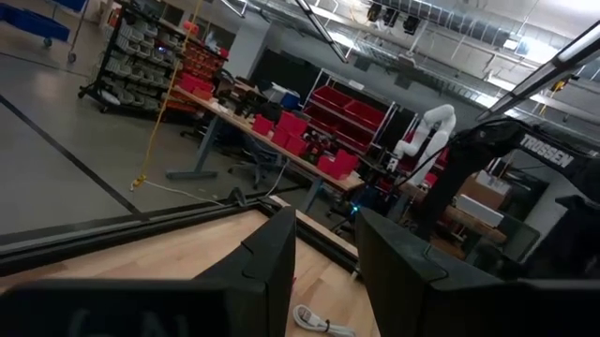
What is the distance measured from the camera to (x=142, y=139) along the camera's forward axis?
140.47 inches

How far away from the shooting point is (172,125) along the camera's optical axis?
15.650 feet

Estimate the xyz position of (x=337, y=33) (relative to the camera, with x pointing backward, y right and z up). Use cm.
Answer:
(-484.4, 57.4, 221.9)

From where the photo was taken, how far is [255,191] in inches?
150.35

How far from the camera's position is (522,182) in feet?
13.389

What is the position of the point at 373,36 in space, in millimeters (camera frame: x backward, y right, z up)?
(-4412, 1043, 1981)

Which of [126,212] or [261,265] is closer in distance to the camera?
[261,265]

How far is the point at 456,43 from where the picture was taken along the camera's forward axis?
3.754 metres

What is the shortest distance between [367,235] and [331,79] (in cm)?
512.6

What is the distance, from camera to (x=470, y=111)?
14.022 feet

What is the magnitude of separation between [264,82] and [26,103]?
2900mm

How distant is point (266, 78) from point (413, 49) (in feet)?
7.881

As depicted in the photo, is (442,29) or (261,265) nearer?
(261,265)

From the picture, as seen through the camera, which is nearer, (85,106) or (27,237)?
(27,237)

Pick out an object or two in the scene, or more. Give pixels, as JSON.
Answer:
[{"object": "white cable", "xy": [319, 321]}]

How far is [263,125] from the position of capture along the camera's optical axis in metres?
2.641

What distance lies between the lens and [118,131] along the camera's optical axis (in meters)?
3.437

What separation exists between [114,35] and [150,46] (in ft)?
1.310
